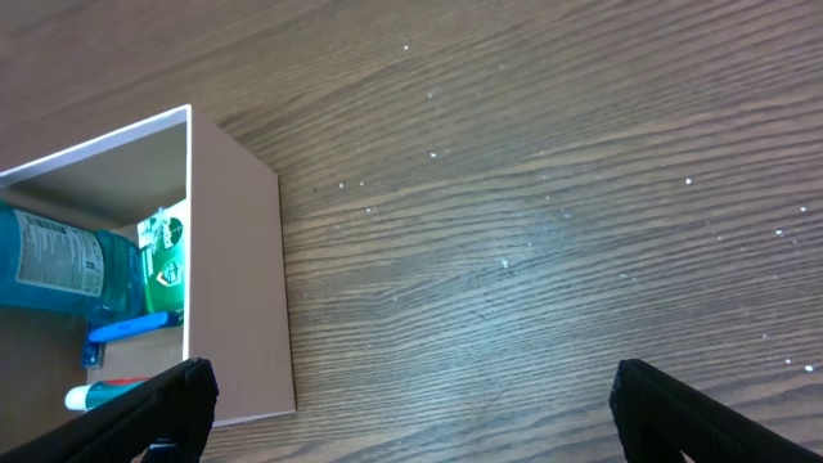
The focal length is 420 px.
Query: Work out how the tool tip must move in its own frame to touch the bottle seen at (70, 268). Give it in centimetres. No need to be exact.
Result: left 24, down 7 and forward 18
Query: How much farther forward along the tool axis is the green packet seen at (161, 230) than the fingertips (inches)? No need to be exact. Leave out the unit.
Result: 9
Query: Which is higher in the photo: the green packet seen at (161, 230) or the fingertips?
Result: The green packet seen at (161, 230)
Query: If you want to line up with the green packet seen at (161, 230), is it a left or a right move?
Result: left
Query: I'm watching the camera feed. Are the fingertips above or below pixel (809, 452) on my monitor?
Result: Above
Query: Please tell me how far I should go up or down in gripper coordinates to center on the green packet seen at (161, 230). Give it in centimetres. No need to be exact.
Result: down 6
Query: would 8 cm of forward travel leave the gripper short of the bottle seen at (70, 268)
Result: Yes
